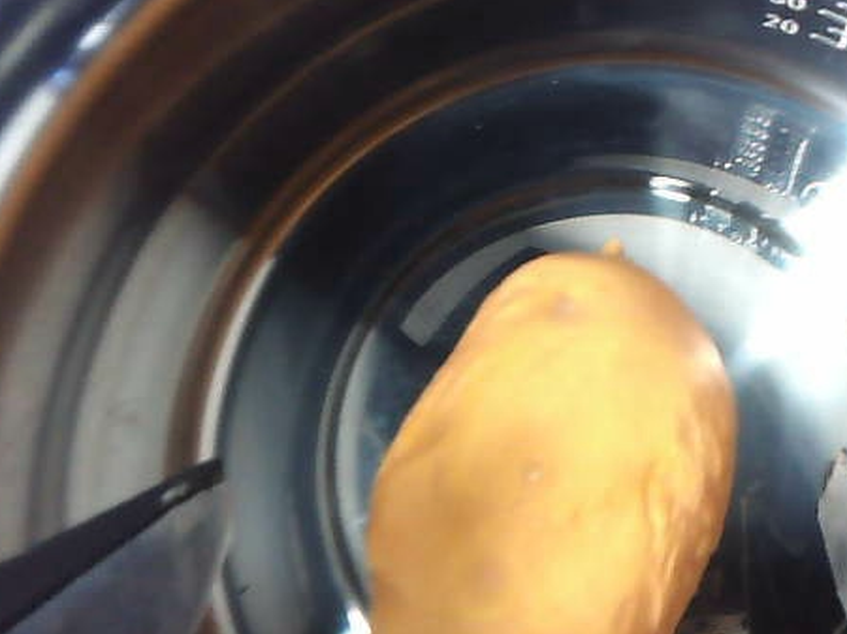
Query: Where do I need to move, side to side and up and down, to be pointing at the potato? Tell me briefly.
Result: 0.004 m right and 0.001 m down, then it's aligned.
